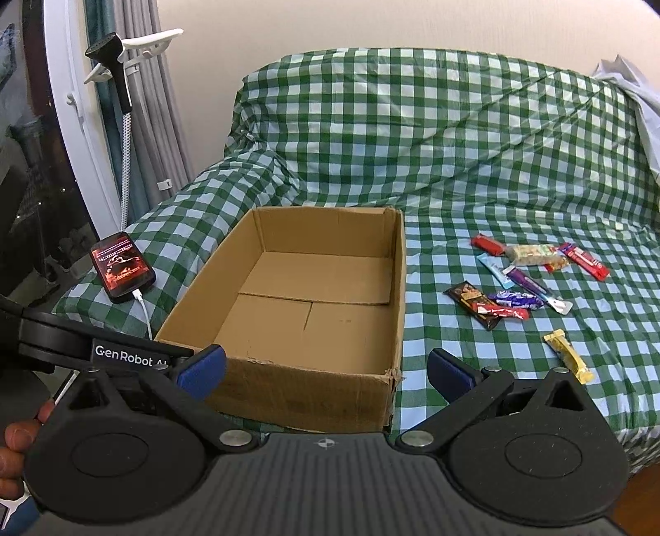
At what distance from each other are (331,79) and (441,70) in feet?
0.95

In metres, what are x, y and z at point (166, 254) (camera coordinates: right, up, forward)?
(-0.252, 0.034, 0.436)

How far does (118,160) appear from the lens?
0.81 metres

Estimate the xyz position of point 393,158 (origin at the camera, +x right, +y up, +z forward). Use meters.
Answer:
(0.168, 0.299, 0.736)

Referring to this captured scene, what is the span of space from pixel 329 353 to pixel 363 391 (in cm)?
14.1

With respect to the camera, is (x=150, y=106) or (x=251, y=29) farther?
(x=150, y=106)

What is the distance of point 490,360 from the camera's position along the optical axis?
1.296 feet

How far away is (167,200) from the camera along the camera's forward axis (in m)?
0.57

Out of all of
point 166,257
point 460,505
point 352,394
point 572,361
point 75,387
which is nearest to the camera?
point 460,505

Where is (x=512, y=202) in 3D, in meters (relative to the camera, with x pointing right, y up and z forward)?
(0.486, 0.194, 0.688)

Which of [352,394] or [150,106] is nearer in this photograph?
[352,394]

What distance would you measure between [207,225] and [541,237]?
0.74 meters

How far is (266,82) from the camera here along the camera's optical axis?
720 millimetres

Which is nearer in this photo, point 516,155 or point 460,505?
point 460,505

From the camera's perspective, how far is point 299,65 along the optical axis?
0.69 meters

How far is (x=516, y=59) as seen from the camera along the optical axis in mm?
558

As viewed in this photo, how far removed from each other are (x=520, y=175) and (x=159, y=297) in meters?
0.84

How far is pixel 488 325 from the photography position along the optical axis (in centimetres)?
43.7

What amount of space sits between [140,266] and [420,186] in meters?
0.64

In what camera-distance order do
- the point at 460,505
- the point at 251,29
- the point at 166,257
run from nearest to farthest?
the point at 460,505 → the point at 166,257 → the point at 251,29

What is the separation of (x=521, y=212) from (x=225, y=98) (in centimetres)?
100.1

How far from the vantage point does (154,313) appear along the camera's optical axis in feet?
1.24

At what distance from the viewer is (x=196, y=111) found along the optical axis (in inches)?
37.71
